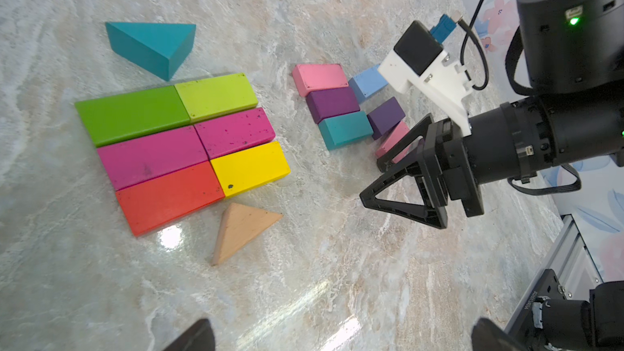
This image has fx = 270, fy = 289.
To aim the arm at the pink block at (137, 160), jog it fourteen centimetres to the left and one centimetre up.
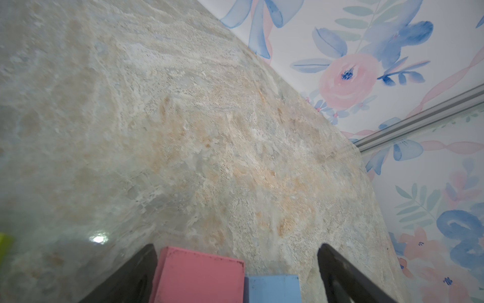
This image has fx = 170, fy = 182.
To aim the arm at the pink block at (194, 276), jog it three centimetres to the left and two centimetres down.
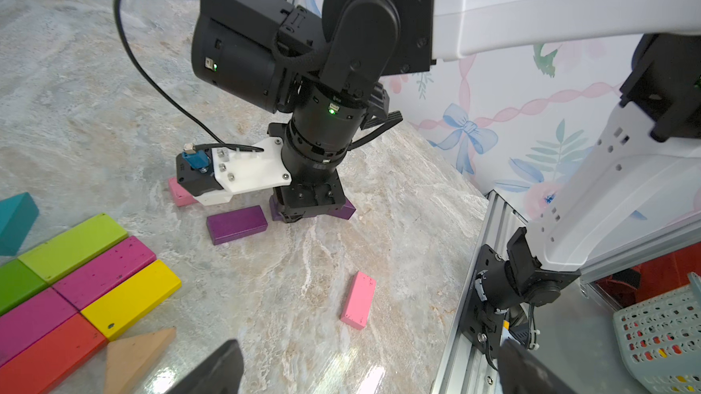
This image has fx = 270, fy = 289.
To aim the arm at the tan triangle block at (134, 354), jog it eighteen centimetres to the left and ten centimetres down.
